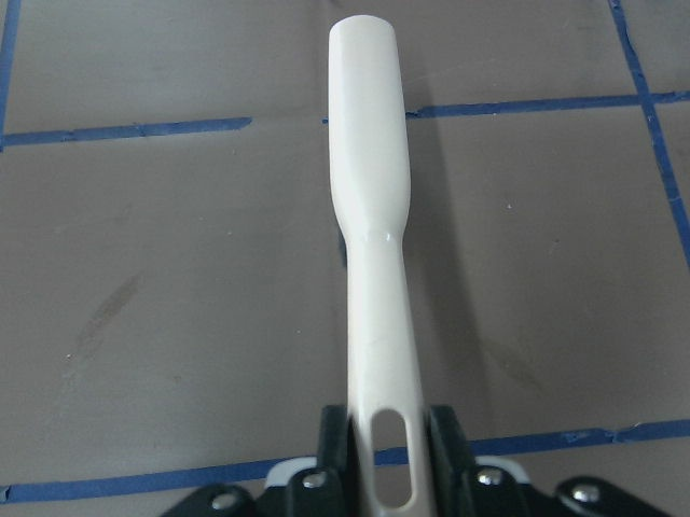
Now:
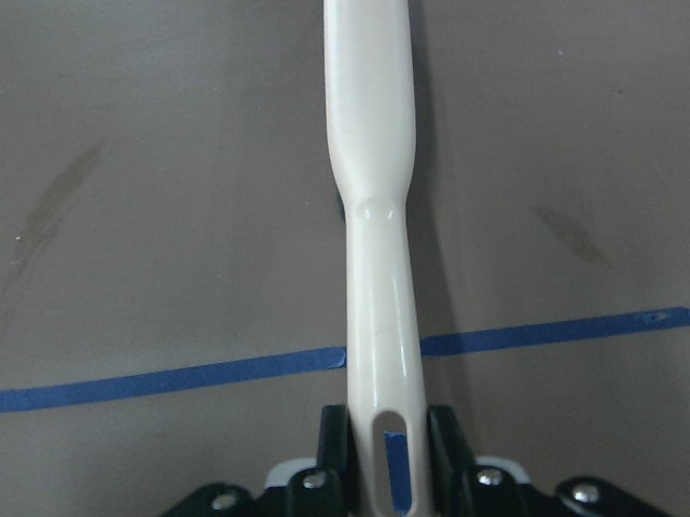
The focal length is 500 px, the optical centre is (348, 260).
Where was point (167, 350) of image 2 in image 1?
[182, 453]
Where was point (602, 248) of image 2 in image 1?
[535, 376]
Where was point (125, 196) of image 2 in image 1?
[154, 322]
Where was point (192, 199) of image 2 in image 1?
[207, 326]
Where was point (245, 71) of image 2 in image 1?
[254, 219]
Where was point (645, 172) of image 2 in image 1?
[574, 312]
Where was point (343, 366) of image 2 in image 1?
hidden
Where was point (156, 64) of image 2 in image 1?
[183, 211]
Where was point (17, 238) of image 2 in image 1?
[68, 356]
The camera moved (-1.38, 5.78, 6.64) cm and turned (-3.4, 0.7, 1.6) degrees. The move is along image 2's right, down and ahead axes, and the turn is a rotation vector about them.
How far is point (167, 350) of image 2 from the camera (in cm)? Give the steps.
Same point in image 1: (182, 453)
Lens distortion: small
Corrected for the turn = (182, 453) rotated by (3.4, -0.7, -1.6) degrees = (184, 425)
Parallax in y = 425 - 350 = 75 px
Pixels from centre = 425 - 260 = 165 px
Depth = (focal length * move down - pixels from centre * move ahead) / parallax = (500 * 5.78 - 165 * 6.64) / 75 = (2890 - 1095.6) / 75 = 1794.4 / 75 = 23.9 cm
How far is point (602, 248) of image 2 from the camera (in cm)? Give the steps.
Same point in image 1: (535, 376)
Lens distortion: small
Corrected for the turn = (535, 376) rotated by (3.4, -0.7, -1.6) degrees = (529, 340)
Parallax in y = 340 - 248 = 92 px
Pixels from centre = 340 - 260 = 80 px
Depth = (focal length * move down - pixels from centre * move ahead) / parallax = (500 * 5.78 - 80 * 6.64) / 92 = (2890 - 531.2) / 92 = 2358.8 / 92 = 25.6 cm
